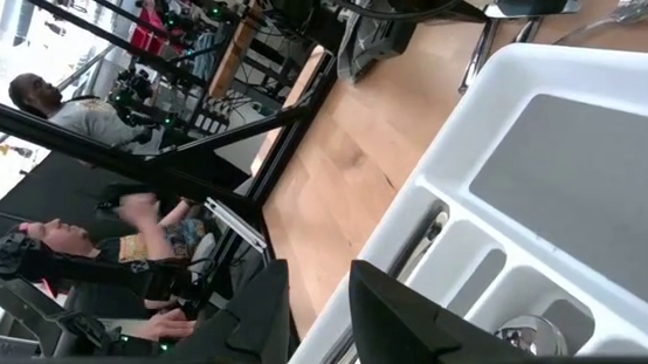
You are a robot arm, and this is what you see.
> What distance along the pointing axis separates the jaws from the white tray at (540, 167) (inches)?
about 7.2 in
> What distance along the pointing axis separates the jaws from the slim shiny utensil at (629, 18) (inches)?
about 7.8 in
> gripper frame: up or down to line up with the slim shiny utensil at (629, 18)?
up
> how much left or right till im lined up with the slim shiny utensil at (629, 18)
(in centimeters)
22.9 cm right
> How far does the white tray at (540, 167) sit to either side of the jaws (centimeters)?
18.3 cm right
